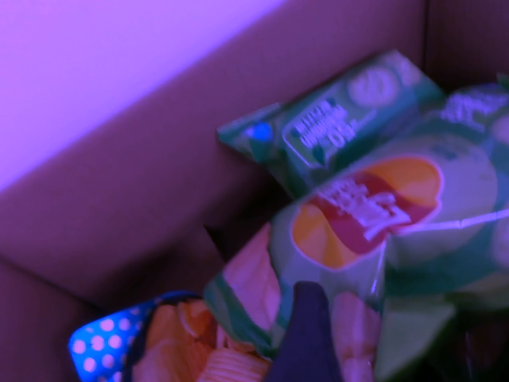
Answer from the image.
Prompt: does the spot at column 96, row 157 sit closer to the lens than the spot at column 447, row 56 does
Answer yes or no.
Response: Yes.

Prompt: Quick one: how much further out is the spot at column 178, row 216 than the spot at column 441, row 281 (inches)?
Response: The gap is 6.0 inches.

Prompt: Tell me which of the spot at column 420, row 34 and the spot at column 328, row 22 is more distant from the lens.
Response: It's the spot at column 420, row 34.

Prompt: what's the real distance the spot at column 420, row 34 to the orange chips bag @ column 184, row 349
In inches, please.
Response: Close to 9.6 inches.

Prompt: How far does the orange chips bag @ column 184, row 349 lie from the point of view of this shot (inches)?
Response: I'd say 10.1 inches.

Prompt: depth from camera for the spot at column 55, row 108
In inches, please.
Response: That's 9.3 inches.

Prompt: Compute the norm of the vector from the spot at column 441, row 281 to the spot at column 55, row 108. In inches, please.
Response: Close to 7.5 inches.

